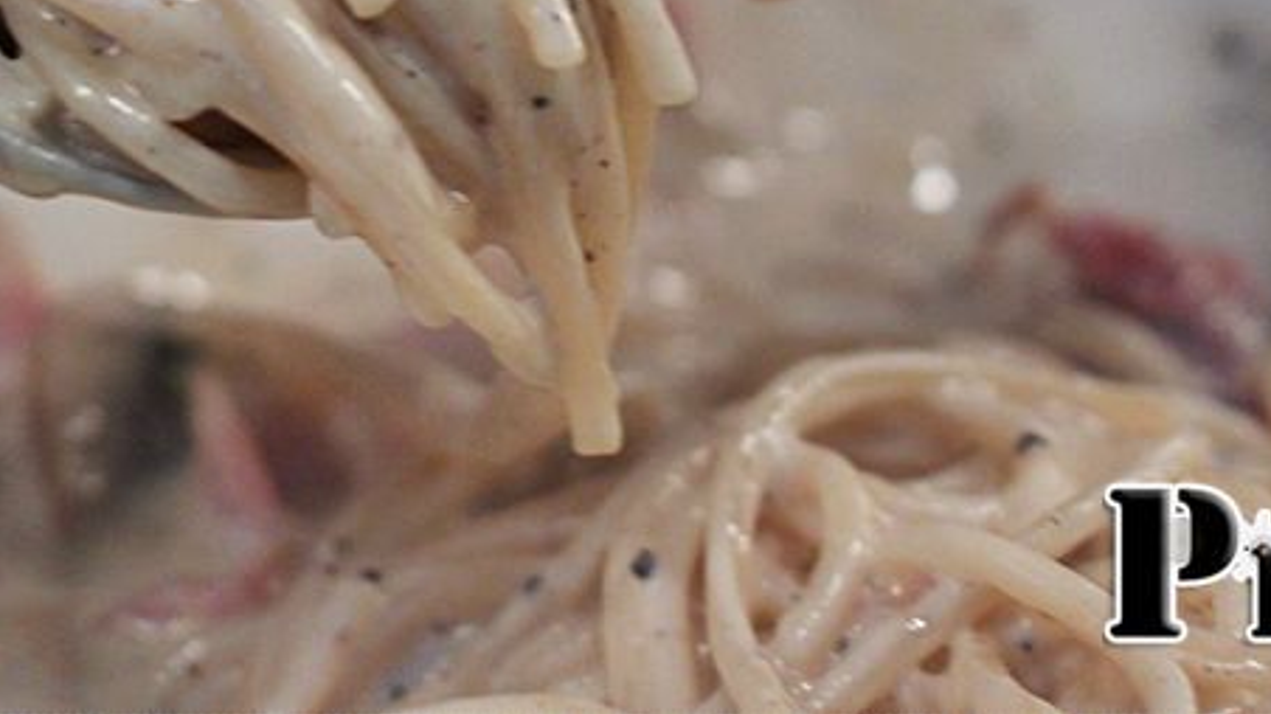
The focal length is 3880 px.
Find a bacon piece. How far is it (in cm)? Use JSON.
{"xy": [1148, 279], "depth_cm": 32.1}
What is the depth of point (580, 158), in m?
0.262
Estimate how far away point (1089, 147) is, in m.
0.343
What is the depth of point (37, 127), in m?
0.260
